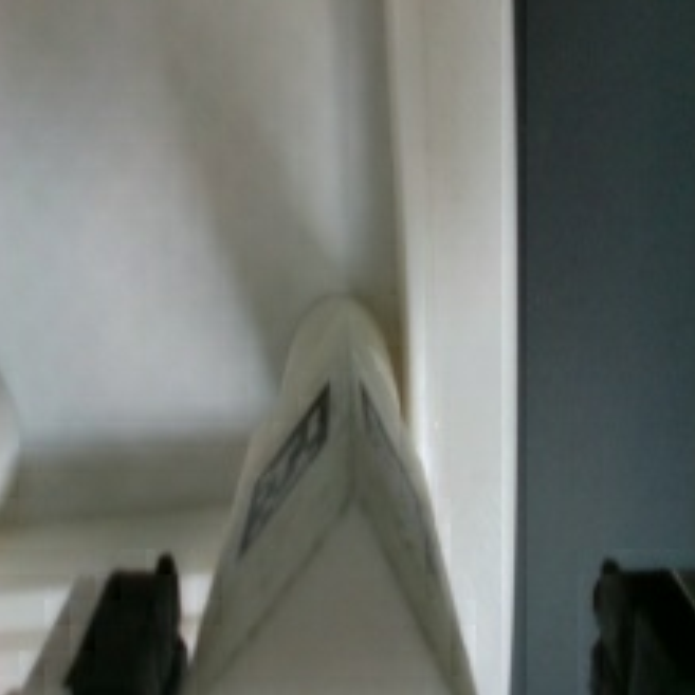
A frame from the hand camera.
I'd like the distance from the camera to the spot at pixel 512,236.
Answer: 120 mm
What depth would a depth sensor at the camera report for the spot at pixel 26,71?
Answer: 136 mm
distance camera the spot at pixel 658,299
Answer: 151 mm
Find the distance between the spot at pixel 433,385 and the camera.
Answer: 125 mm
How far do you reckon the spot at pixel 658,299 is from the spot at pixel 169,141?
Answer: 146 mm
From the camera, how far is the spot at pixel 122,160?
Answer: 140 mm
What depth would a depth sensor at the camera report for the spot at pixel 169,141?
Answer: 139 mm
